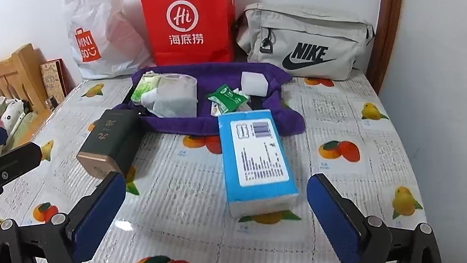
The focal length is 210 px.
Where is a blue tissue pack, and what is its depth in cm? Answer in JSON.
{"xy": [257, 173], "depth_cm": 26.1}
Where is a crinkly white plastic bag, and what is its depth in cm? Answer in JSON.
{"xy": [107, 46], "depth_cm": 49.6}
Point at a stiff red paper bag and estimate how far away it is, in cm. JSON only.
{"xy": [188, 6], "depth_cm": 48.0}
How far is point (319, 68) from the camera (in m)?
0.494
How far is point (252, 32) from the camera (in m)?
0.515
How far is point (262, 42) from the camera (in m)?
0.506
